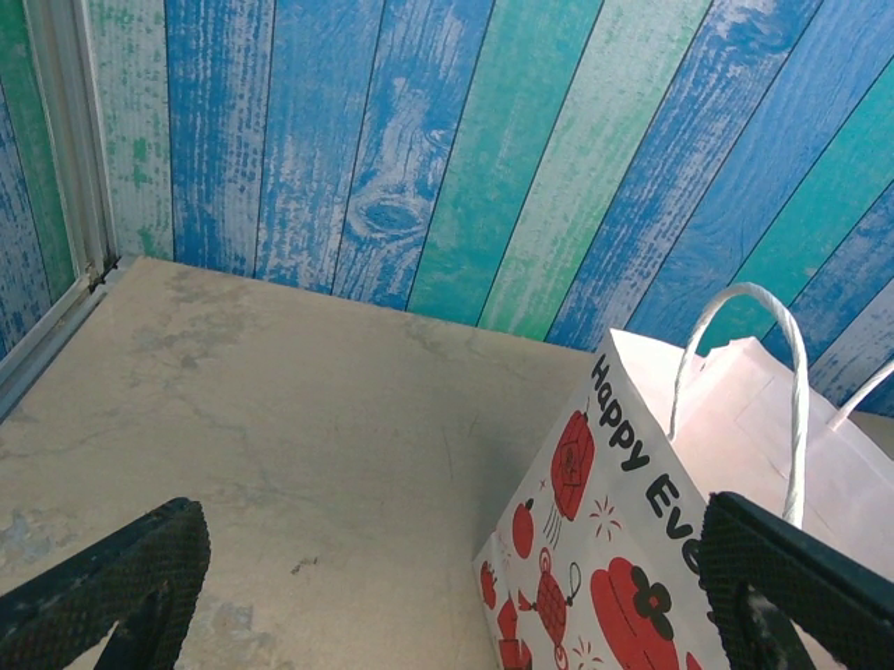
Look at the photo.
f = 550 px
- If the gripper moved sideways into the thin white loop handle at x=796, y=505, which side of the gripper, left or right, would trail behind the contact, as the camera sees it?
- Left
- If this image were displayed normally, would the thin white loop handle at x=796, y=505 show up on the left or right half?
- Right
